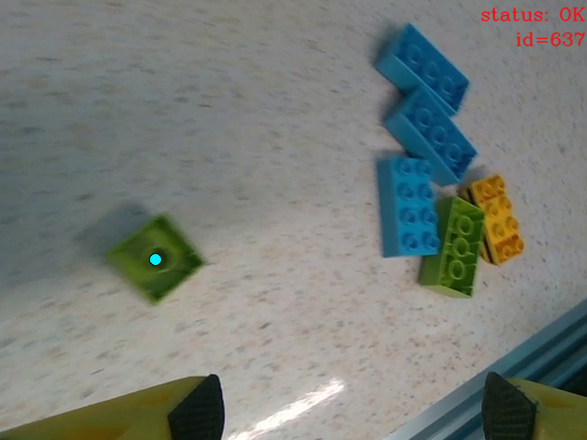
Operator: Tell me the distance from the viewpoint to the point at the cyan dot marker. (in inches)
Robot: The point at the cyan dot marker is at a depth of 7.8 inches.
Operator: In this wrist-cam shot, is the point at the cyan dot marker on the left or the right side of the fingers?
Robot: In the photo, the point at the cyan dot marker is found to the left of the gripper.
